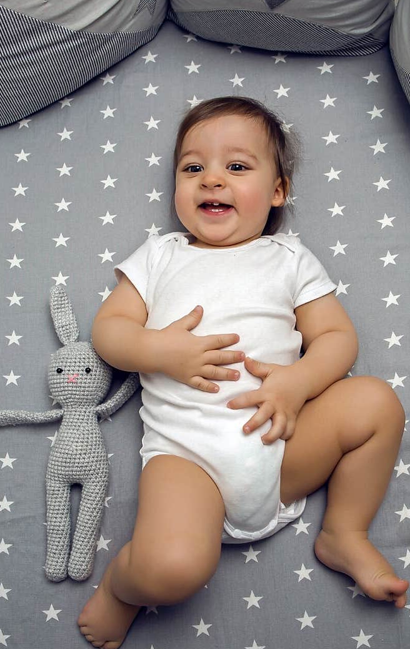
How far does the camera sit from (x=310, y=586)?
35.5 inches

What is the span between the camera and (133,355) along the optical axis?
3.08 feet

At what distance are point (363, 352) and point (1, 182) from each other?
2.31ft

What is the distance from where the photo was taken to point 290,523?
3.09ft

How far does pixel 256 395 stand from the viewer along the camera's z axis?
34.9 inches

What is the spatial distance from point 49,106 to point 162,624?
93 cm

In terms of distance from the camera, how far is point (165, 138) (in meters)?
1.20

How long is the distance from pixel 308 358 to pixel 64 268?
45 centimetres

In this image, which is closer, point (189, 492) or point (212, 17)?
point (189, 492)

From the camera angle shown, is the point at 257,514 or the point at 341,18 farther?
the point at 341,18

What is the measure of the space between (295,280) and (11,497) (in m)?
0.54

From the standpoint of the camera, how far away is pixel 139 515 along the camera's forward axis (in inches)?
34.0

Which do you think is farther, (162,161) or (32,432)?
(162,161)

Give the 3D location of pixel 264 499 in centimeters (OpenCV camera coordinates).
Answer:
(8, 24, 87)

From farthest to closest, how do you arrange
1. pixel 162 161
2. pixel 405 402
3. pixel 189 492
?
pixel 162 161
pixel 405 402
pixel 189 492

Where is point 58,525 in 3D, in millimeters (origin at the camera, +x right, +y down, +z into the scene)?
(-209, 287, 921)

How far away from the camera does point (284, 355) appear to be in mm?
965

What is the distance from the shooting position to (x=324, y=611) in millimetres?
885

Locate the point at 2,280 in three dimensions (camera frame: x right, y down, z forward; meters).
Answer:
(-0.34, -0.07, 1.12)

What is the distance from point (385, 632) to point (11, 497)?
1.86 feet

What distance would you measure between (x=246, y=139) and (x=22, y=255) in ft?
1.39

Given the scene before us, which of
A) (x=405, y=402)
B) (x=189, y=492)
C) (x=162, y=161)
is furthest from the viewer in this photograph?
(x=162, y=161)

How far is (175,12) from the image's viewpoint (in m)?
1.27
